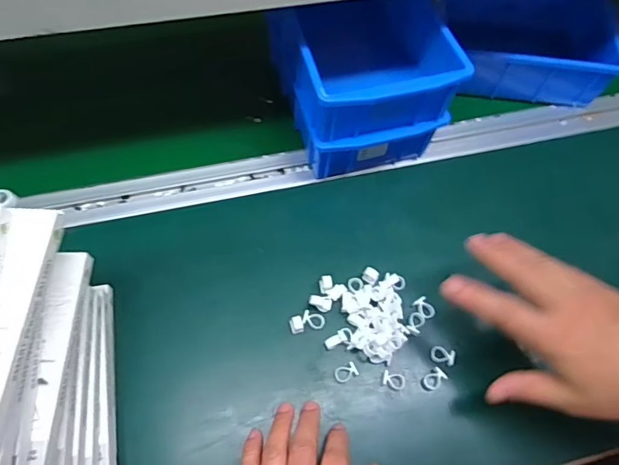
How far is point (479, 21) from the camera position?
0.58 m

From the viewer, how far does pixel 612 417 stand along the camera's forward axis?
30.4 cm

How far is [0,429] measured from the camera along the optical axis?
24.1 centimetres

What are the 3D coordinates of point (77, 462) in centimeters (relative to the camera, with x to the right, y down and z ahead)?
(-15.1, 15.0, 30.6)

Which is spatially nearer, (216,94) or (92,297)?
(92,297)

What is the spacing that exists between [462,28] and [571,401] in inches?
17.95

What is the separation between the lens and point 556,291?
32.9cm

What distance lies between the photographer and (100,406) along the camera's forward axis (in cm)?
33.9

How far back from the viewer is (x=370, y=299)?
0.40 m

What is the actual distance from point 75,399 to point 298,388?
0.536 ft

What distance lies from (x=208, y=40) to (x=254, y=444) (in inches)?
20.00

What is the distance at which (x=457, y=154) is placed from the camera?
1.704 feet

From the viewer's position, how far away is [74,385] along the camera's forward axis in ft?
1.04

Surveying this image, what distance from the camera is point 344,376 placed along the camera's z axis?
1.261 ft

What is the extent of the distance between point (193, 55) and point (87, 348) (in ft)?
1.42

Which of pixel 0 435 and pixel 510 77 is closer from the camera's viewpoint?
pixel 0 435

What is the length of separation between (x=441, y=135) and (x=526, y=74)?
11.0 centimetres

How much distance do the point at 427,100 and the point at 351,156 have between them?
9.0 cm

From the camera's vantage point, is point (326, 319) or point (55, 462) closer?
point (55, 462)

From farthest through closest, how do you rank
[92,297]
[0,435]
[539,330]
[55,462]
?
1. [92,297]
2. [539,330]
3. [55,462]
4. [0,435]

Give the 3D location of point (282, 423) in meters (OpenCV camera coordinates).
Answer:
(-0.020, 0.144, 0.355)

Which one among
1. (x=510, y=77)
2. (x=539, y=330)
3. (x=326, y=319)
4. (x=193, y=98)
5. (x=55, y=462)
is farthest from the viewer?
(x=193, y=98)

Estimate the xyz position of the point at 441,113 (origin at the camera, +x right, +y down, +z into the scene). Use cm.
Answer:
(12.0, -10.8, 42.6)
